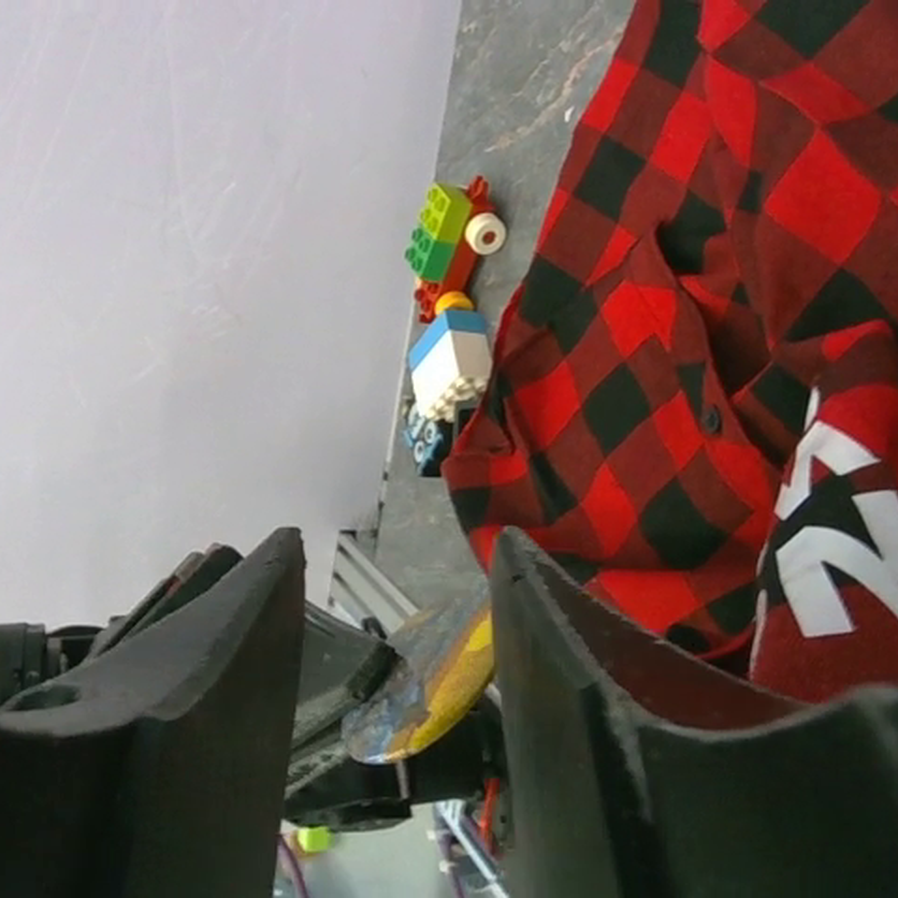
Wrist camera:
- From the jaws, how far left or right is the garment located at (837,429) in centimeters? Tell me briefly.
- Around 11.5 cm right.
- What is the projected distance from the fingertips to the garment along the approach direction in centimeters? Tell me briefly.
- 5.7 cm from the fingertips.
